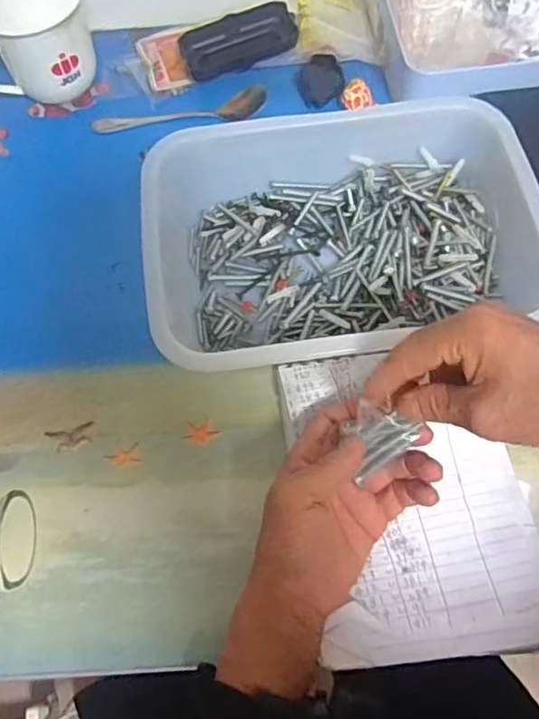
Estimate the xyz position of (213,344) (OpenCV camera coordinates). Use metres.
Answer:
(-0.044, -0.011, 0.462)

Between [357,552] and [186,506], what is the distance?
121mm

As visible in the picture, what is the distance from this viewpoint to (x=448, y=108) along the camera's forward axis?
1.560 feet

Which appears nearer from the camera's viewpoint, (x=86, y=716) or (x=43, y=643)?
(x=43, y=643)

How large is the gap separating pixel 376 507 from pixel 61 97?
0.458 m

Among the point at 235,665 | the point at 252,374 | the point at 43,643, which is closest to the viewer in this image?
the point at 235,665

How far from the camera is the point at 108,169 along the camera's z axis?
53.2cm

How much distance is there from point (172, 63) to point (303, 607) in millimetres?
503

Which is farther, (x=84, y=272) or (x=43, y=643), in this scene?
(x=84, y=272)

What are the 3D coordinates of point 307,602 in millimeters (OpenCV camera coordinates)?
(22, 143, 350)

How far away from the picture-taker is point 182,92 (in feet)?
1.873

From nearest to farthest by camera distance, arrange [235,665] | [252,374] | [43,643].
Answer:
[235,665]
[43,643]
[252,374]

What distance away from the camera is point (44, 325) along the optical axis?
47.2 cm

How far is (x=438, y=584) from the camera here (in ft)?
1.282

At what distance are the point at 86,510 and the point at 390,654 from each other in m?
0.223

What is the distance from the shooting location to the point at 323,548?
0.354 metres

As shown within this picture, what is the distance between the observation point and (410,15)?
0.549 m

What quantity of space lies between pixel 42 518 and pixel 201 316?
19.0 cm

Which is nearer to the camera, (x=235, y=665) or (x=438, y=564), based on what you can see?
(x=235, y=665)

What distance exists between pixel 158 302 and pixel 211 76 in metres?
0.294

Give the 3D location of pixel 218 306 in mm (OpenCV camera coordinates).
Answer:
(-41, -42, 470)

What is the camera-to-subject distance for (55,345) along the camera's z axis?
1.528 feet

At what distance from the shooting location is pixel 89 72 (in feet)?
1.765
